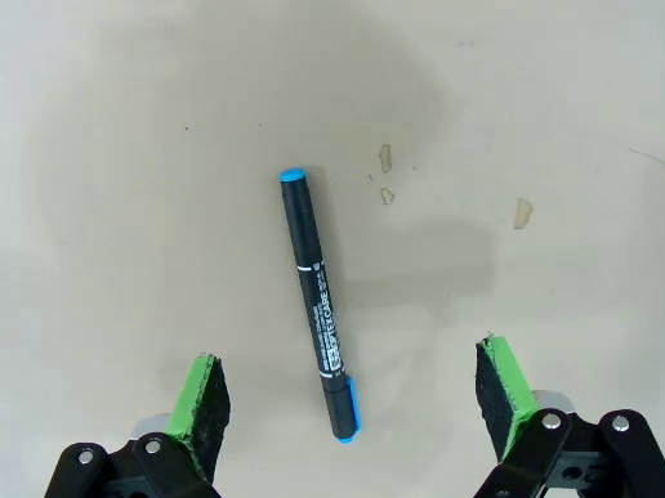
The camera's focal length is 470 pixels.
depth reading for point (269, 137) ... 16cm
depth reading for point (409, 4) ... 14cm
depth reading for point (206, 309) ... 19cm
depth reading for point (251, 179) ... 16cm
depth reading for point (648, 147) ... 16cm
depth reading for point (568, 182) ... 16cm
